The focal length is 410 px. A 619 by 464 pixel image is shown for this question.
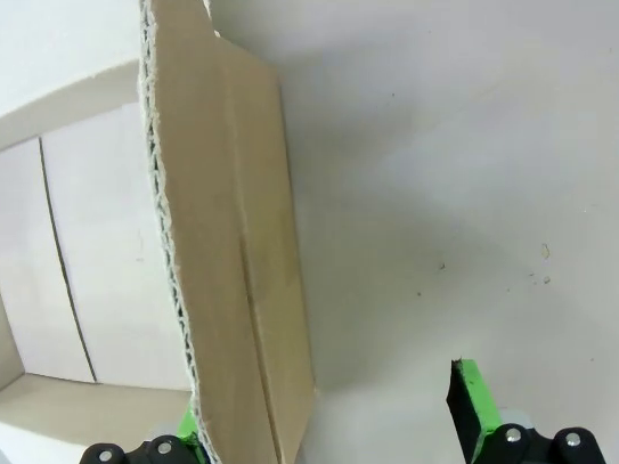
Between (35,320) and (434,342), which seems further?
(35,320)

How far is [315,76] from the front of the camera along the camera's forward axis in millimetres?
272

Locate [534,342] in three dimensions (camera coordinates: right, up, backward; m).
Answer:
(0.172, -0.083, -0.277)

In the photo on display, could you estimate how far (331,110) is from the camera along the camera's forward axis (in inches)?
10.80

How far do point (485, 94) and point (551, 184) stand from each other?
0.08 meters

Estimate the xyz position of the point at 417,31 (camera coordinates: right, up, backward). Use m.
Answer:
(0.072, 0.137, -0.253)

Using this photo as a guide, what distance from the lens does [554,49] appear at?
23.6cm

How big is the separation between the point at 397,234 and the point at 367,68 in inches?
4.56

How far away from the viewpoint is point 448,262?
0.914ft

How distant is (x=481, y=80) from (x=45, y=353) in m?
0.48

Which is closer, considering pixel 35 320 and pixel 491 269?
pixel 491 269

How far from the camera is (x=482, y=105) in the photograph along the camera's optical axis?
0.835 ft

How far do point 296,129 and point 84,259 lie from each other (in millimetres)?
222

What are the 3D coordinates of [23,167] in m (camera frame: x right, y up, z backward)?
(-0.277, 0.067, -0.331)

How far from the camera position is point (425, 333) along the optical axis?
0.29 meters

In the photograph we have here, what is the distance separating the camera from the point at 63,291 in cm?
34.6

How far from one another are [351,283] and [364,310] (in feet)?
0.07

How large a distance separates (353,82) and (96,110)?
19.9cm

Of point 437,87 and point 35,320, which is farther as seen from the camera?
point 35,320

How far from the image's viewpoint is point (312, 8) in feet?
0.86

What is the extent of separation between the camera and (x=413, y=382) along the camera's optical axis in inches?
11.82
